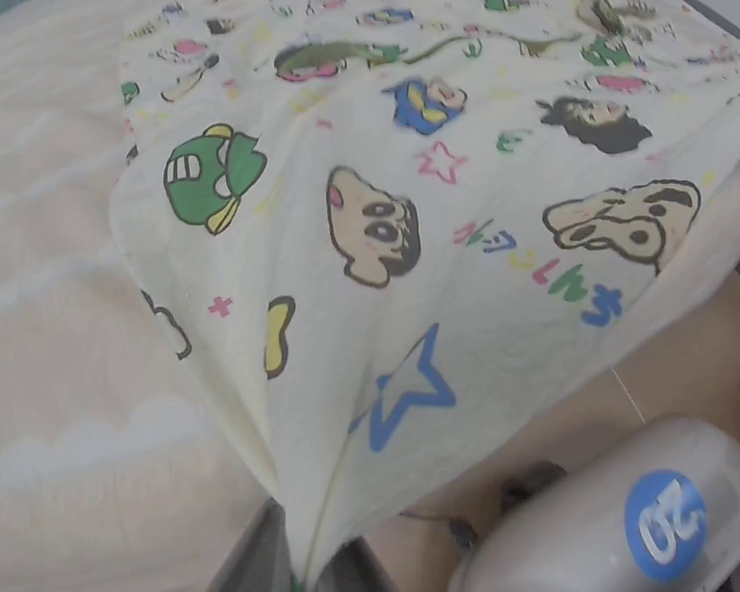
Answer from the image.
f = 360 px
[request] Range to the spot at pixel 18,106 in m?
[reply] 0.203 m
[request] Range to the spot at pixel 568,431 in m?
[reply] 0.530 m
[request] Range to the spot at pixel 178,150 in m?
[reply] 0.139 m
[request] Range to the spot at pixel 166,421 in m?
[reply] 0.100 m
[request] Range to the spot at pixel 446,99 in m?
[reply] 0.173 m
